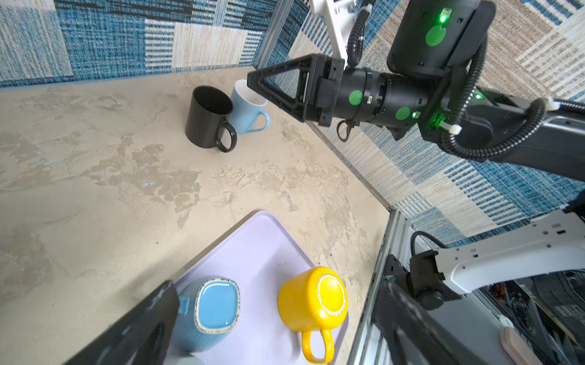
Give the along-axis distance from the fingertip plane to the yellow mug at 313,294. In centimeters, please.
about 12.8 cm
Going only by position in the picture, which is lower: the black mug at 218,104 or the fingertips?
the fingertips
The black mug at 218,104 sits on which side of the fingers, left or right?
left
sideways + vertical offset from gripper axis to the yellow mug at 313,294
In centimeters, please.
right: 4.5 cm, then down: 18.5 cm
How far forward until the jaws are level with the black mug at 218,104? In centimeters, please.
about 40.9 cm
